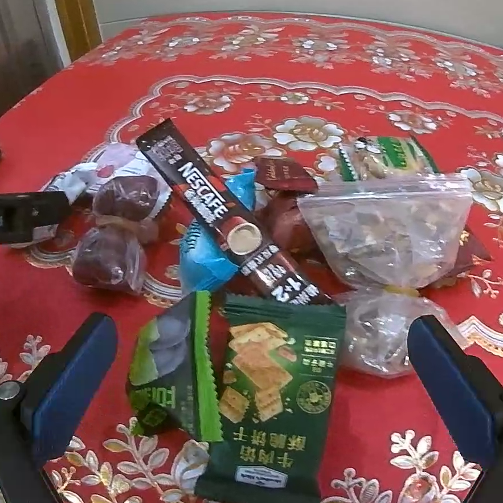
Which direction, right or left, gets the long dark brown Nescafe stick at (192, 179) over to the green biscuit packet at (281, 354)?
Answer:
Right
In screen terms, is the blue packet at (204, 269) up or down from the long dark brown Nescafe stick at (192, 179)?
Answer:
Down
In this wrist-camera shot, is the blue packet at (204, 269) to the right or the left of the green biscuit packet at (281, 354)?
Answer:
Left
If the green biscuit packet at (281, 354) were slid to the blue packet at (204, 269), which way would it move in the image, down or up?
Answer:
Up
